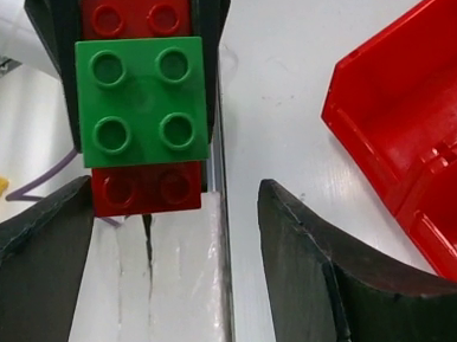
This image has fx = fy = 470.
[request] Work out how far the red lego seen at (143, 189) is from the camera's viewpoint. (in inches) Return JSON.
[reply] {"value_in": 5.1}
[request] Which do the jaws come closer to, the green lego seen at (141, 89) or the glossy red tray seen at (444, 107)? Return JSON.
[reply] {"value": "green lego"}
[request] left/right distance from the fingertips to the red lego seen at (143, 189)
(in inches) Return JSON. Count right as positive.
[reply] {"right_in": -0.3}
